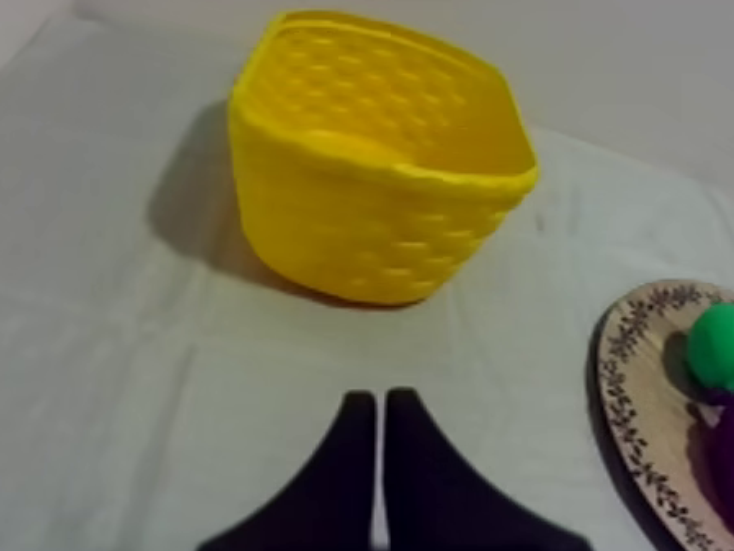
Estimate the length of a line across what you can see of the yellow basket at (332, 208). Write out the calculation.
True span ~ 16.9 cm
Edge pixels: (229, 113), (508, 210)
Span in pixels = sqrt((508 - 229)**2 + (210 - 113)**2) = 295 px
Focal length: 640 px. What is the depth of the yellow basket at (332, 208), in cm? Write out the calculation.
Depth = focal length * true span / span in pixels = 640 * 16.9 / 295 = 36.7 cm
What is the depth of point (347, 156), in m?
0.324
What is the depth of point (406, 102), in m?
0.533
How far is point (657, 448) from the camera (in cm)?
37.0
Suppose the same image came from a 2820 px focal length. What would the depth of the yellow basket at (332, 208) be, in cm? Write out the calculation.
Depth = focal length * true span / span in pixels = 2820 * 16.9 / 295 = 161.6 cm
